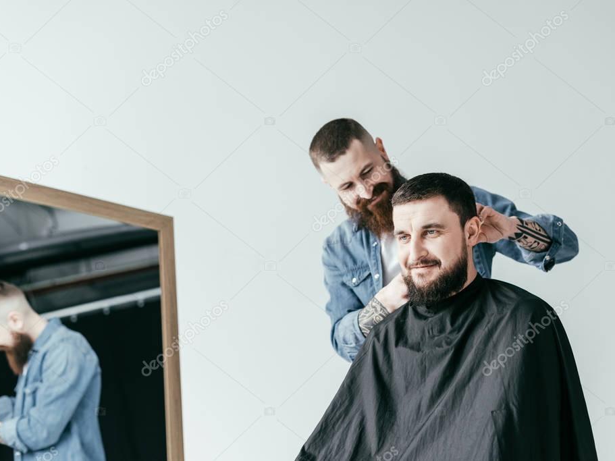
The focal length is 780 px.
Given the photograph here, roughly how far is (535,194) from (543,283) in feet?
1.16

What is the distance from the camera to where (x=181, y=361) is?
327 cm

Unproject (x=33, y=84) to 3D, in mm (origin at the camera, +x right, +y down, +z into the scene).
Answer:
(-1127, -600, 3224)

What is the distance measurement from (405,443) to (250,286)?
47.6 inches

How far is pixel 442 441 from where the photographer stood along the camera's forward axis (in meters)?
2.29

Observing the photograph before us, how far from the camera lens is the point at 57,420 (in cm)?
280

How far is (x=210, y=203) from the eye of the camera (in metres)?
3.45

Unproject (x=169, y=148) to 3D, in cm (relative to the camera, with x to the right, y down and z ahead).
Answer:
(-61, -36, 346)

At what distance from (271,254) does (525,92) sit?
1260mm

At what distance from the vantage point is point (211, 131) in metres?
3.49

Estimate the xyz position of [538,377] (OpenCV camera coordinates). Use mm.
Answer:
(667, 425, 2244)

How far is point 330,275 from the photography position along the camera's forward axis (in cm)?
326

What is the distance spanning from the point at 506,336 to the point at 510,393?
0.22m

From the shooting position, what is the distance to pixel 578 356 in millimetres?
2892

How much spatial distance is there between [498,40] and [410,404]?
1625 millimetres

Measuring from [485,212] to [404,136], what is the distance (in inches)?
23.2

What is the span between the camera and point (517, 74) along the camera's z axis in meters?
3.19

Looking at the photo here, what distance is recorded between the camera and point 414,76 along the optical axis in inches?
131
